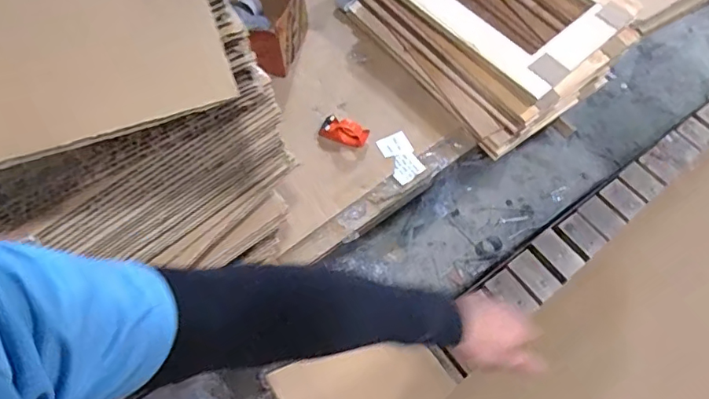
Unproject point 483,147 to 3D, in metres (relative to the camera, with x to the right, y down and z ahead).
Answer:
(0.367, -0.150, 1.495)

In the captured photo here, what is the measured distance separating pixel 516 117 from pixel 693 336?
0.883 meters

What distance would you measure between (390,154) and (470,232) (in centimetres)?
82.2

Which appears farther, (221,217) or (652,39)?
(652,39)

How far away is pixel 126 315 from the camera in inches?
11.31

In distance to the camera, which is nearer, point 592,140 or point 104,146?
point 104,146

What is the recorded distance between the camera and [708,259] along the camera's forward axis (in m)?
0.575

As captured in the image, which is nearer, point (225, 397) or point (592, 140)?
point (225, 397)

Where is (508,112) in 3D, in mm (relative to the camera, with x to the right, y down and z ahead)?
(427, -241, 1440)

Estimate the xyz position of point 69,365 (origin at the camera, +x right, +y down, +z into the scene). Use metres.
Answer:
(-0.136, 0.079, 0.255)

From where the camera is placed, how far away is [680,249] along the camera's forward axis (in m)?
0.591

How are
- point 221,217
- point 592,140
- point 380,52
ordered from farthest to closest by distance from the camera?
point 592,140 > point 380,52 > point 221,217

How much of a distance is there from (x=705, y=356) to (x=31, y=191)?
2.629 feet

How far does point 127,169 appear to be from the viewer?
0.698m

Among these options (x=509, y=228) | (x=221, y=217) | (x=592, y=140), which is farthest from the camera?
(x=592, y=140)

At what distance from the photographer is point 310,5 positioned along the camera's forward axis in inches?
68.37

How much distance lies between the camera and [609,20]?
140.2 cm

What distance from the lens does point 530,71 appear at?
1371 mm

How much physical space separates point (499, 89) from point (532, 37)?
1.321 ft

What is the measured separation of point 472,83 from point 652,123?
3.983 feet

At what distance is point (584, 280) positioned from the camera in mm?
665

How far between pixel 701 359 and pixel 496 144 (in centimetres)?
94.4

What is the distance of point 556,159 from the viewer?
2.279 m
